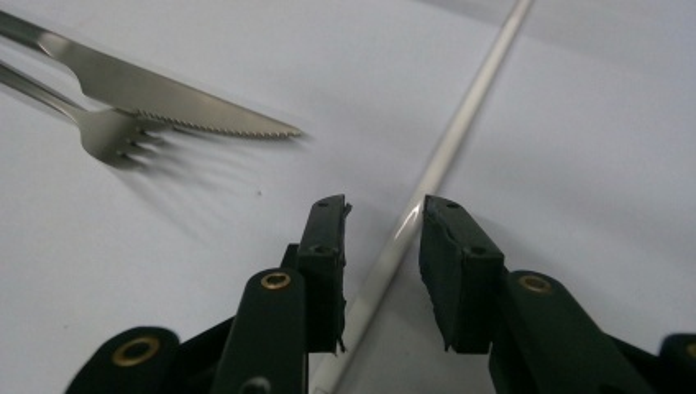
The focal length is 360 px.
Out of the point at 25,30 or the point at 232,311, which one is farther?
the point at 25,30

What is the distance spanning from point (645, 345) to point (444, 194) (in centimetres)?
7.2

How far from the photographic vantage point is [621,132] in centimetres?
12.7

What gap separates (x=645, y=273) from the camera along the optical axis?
0.110m

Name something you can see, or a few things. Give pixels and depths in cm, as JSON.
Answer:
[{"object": "stick", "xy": [460, 123], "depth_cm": 13.3}]

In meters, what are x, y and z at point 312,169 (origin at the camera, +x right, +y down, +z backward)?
(-0.013, -0.010, -0.131)

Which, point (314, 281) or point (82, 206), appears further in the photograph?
point (82, 206)

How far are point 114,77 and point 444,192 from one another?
145 millimetres

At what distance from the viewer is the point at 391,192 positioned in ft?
0.411

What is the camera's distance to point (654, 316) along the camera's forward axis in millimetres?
105

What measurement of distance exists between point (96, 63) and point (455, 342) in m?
0.179

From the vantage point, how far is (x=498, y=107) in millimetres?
134

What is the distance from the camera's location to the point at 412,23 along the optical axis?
0.151 m

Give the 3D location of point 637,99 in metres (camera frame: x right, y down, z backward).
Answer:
(0.107, -0.036, -0.131)

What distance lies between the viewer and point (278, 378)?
4.7 centimetres

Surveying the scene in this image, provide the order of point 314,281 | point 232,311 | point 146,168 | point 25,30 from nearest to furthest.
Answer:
point 314,281, point 232,311, point 146,168, point 25,30

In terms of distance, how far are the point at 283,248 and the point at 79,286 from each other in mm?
72

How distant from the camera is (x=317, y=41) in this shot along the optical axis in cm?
15.2
